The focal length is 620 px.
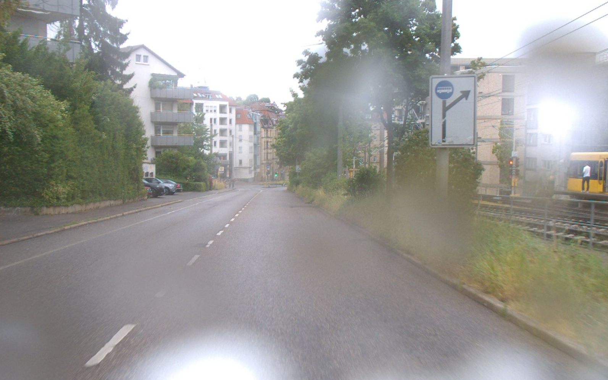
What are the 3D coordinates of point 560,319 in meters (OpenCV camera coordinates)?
(2.65, 1.28, 6.46)

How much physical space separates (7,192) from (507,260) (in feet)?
64.0

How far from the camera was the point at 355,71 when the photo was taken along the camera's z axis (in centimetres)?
1797

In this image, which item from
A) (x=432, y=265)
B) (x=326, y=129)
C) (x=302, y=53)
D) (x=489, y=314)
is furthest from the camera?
(x=326, y=129)

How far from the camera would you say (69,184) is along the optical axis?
81.9 ft

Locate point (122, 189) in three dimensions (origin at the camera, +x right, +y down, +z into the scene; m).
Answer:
(-10.02, -0.04, 33.72)

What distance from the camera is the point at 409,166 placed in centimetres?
1467

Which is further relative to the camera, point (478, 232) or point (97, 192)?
point (97, 192)

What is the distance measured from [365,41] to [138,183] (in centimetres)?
2383

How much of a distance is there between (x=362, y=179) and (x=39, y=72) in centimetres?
1403

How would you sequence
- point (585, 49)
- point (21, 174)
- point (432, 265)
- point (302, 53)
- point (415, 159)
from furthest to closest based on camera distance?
point (585, 49) > point (21, 174) > point (302, 53) > point (415, 159) > point (432, 265)

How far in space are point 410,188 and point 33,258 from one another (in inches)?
326

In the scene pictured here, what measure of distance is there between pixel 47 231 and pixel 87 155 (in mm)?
10650

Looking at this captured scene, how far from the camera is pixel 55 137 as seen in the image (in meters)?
24.0

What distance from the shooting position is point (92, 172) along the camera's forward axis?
28063 millimetres

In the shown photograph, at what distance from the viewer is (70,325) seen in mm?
6350

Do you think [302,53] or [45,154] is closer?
[302,53]

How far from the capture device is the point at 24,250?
43.6ft

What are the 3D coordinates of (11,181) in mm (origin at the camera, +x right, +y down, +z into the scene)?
(-10712, -318, 22309)

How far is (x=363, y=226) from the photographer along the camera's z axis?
19367 mm

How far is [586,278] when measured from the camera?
7.46 m

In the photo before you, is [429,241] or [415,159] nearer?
[429,241]

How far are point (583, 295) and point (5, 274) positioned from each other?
8.49 meters
